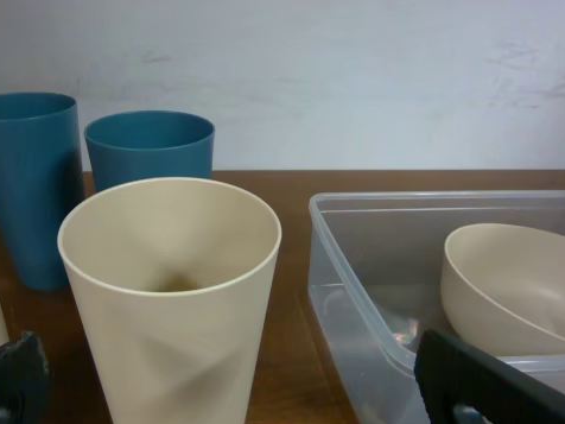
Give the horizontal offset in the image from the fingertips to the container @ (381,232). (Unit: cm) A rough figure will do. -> 14 centimeters right
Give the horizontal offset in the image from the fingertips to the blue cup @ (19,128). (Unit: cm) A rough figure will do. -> 16 centimeters left
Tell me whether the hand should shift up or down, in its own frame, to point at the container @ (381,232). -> down
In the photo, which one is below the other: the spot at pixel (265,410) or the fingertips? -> the spot at pixel (265,410)
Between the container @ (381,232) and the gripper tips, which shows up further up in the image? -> the container @ (381,232)
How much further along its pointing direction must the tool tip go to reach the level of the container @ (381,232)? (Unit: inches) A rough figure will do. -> 10 inches
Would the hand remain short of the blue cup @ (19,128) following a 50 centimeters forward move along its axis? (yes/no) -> no
